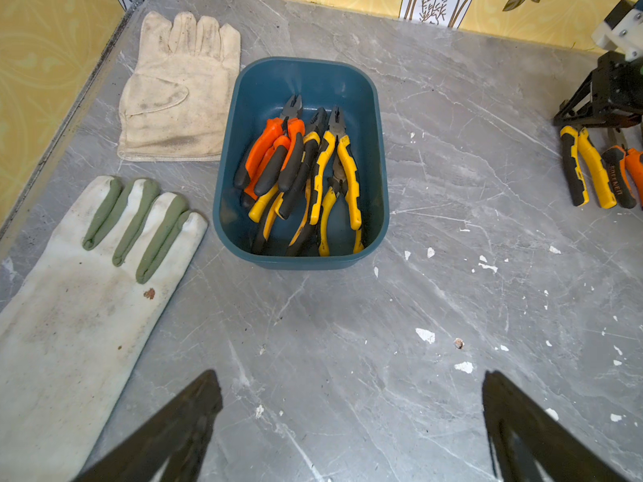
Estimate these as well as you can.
Input: What's the depth to the long green-striped glove near (64, 334)?
Output: Roughly 26.7 cm
Input: how far away is the surface at (479, 259) from the camera in this shot
Output: Roughly 31.0 cm
Input: Checking: how far is the pliers near (317, 179) from my camera right now?
Output: Roughly 29.6 cm
Input: Say whether the table near (377, 317) sits closer to the lens than the cream glove near (177, 83) does. (Y/N)
Output: Y
Input: Estimate depth: the storage box near (299, 260).
Output: Roughly 23.7 cm
Input: Is the surface at (163, 440) further away from the camera than the surface at (160, 328)? (Y/N)
Output: N
